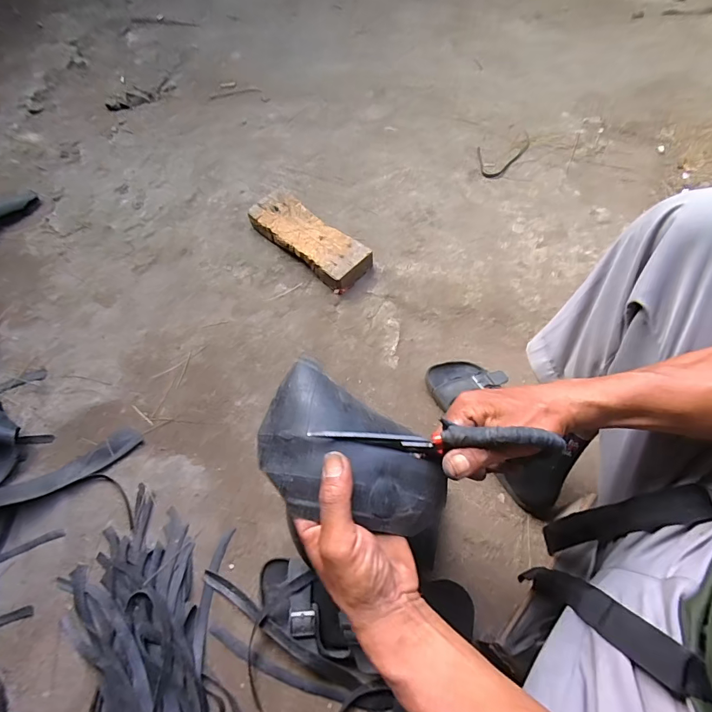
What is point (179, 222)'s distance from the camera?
37.19 inches

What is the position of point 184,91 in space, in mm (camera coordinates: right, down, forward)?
(-494, -762, 1159)

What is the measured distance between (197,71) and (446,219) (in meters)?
0.89

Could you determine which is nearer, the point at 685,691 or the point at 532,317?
the point at 685,691

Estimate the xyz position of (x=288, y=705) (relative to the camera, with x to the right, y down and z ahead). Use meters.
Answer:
(-0.087, 0.451, 0.520)

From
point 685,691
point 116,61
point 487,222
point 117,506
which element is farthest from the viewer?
point 116,61

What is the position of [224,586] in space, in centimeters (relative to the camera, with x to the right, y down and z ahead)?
(-18.9, 33.1, 57.8)

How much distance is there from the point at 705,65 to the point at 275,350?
5.007ft

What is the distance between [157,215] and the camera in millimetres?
952

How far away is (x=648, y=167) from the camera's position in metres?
1.04

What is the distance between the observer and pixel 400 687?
273 millimetres

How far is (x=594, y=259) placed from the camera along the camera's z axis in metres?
0.87

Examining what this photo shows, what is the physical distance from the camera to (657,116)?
111.2cm

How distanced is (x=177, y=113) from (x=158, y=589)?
1.17 metres

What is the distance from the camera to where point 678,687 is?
29.3 cm

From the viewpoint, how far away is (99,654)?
531 mm

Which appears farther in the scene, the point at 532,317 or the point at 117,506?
the point at 532,317

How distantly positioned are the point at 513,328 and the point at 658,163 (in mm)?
691

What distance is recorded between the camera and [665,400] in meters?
0.33

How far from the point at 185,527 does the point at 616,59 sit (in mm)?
1644

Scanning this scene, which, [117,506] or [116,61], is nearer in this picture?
[117,506]

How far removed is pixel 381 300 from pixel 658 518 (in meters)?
0.58

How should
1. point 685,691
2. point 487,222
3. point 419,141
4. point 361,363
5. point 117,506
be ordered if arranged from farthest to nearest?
point 419,141, point 487,222, point 361,363, point 117,506, point 685,691
